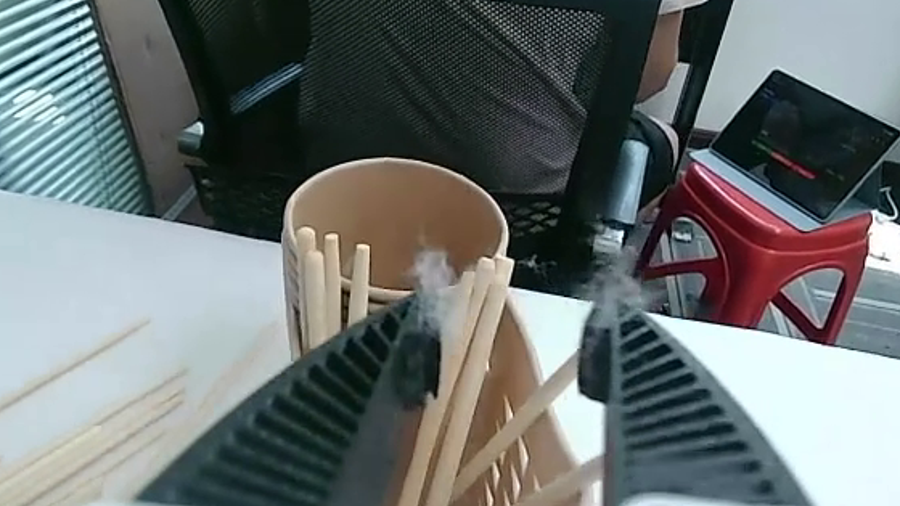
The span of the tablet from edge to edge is 16.7 cm.
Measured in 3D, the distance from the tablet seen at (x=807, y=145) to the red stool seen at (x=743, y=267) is 22.4 cm.
